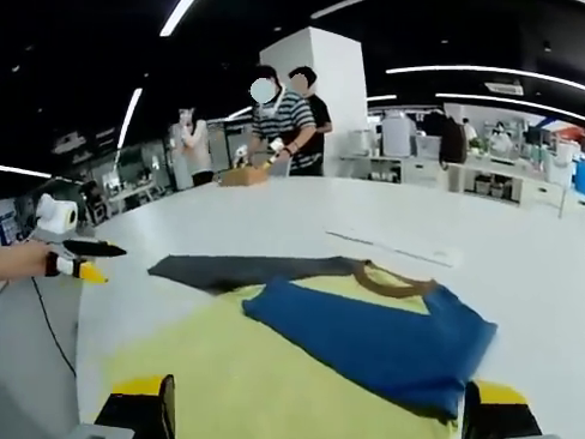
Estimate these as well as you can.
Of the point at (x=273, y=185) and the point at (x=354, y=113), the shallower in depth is the point at (x=273, y=185).
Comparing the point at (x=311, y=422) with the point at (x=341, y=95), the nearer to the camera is the point at (x=311, y=422).
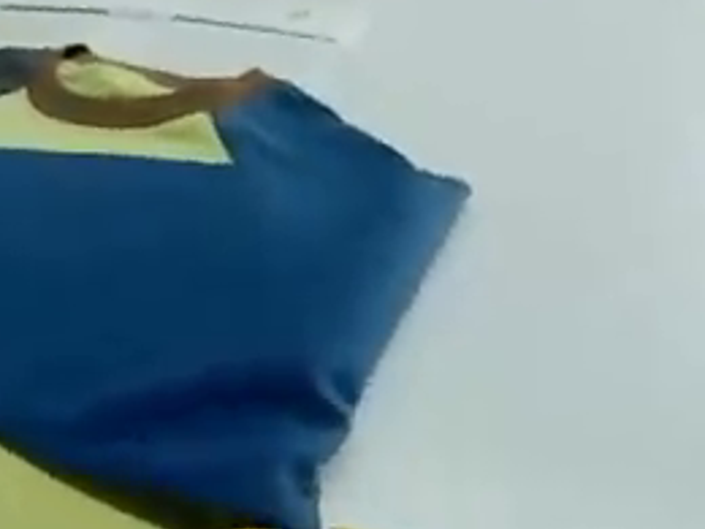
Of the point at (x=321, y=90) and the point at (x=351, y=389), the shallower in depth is the point at (x=351, y=389).
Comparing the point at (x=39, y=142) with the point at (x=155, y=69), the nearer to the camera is the point at (x=39, y=142).
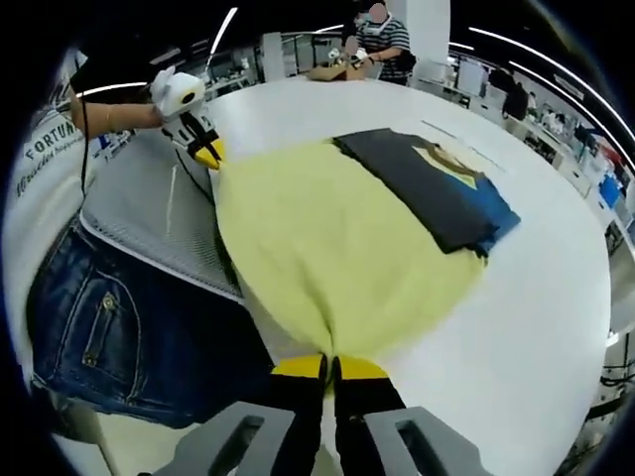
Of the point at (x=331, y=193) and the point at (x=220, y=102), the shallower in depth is the point at (x=331, y=193).
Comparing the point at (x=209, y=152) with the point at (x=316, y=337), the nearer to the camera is the point at (x=316, y=337).
